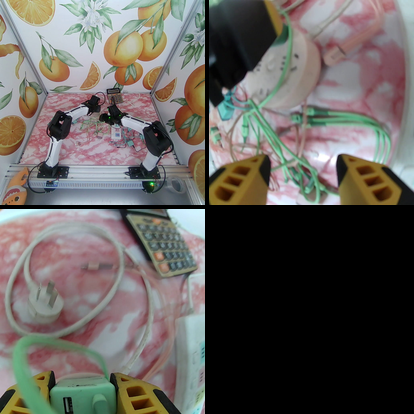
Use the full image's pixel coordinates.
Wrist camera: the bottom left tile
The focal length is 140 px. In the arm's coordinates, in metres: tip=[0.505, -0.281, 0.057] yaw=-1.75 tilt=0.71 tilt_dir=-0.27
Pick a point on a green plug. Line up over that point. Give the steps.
Green plug: at (79, 394)
Going straight down, the gripper lands at: (76, 374)
Offset right in the image ~ -0.001 m
Offset up in the image ~ -0.004 m
Image right, in the arm's axes = (cos(yaw), sin(yaw)) = (cos(-1.75), sin(-1.75)) = (-0.178, -0.984)
Image up, in the arm's axes = (-sin(yaw), cos(yaw)) = (0.984, -0.178)
Move = offset right * image right + offset up * image up = -0.001 * (-0.178, -0.984) + (-0.004) * (0.984, -0.178) = (-0.004, 0.002) m
New position = tip + move = (0.505, -0.281) + (-0.004, 0.002) = (0.501, -0.279) m
Distance to move = sqrt((-0.004)**2 + 0.002**2) = 0.004 m
Lined up already (within 0.02 m)? 0.004 < 0.02, so yes
